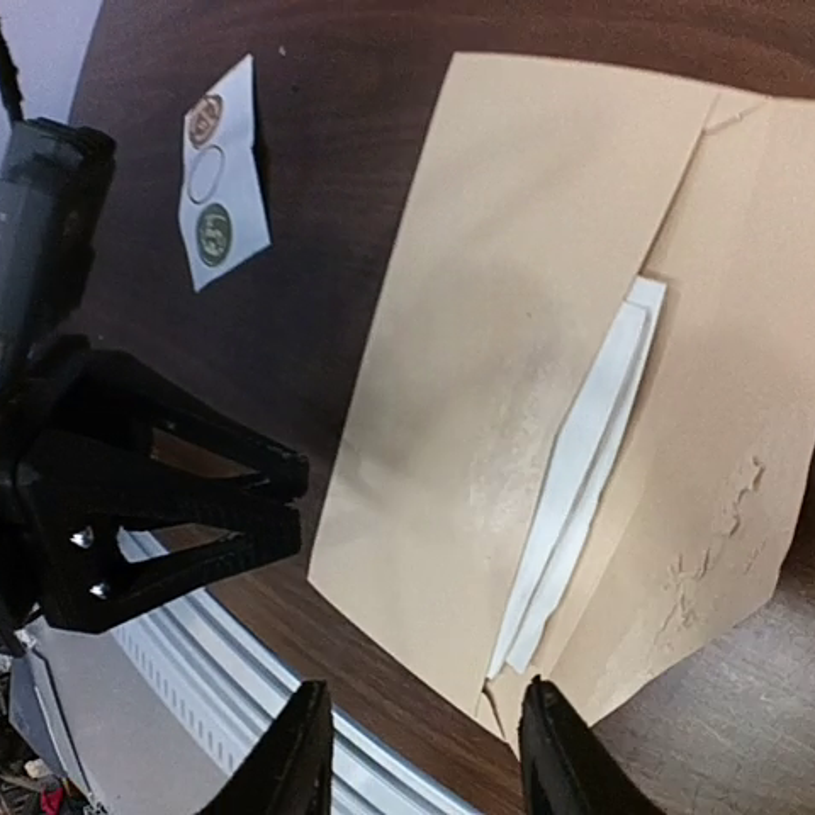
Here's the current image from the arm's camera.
How far across, left or right, is the envelope at (569, 179) from the jaws? Give it in mm. Answer: right: 43 mm
Work out how the tool tip must move in its own frame to touch the brown sticker at (202, 119). Give it in mm. Answer: left: 122 mm, up: 120 mm, forward: 256 mm
What's the sideways correction so the jaws line up with the small white sticker card at (223, 211)? Give it in mm. Answer: left: 99 mm
What is the depth gap between the gripper fingertips and the small white sticker card at (223, 211), along the approach direction only? Give it in mm. Answer: about 218 mm
How far away from the viewer does the envelope at (569, 179) sit? Give it in mm. Answer: about 159 mm
